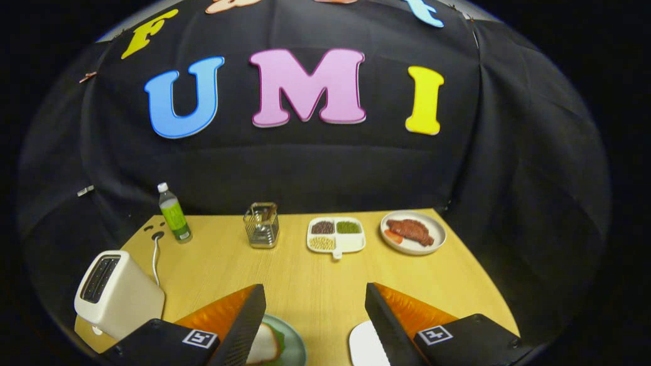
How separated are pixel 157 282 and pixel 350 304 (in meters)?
0.496

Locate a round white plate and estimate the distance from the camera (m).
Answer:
(414,248), 0.475 m

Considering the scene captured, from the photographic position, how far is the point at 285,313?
32.4 centimetres

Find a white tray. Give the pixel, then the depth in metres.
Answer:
(368,350), 0.230 metres

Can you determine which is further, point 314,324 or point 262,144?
point 262,144

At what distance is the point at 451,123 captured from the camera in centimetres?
69.5

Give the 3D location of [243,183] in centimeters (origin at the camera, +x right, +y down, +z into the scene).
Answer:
(-29.4, -0.3, 70.4)

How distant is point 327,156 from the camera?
2.278ft

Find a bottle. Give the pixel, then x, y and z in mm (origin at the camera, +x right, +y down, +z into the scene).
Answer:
(173, 214), at (-455, 92, 489)

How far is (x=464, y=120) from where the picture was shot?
0.694 m

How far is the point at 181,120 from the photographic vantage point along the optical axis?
57.6 centimetres

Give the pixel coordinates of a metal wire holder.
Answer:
(261,225)

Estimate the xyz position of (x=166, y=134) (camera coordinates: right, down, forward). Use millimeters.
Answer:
(-585, -237, 584)

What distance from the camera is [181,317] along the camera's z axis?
26.4cm

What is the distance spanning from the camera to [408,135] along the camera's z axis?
696 millimetres

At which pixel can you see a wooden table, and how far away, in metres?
(317, 287), 0.398 metres

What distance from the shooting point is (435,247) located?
493mm

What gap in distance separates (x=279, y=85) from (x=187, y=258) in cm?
66.2

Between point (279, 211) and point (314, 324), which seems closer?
point (314, 324)

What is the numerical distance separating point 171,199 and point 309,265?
462 millimetres

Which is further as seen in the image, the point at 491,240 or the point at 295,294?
the point at 491,240

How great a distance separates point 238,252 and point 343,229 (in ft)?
1.040

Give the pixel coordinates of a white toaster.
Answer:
[117,297]
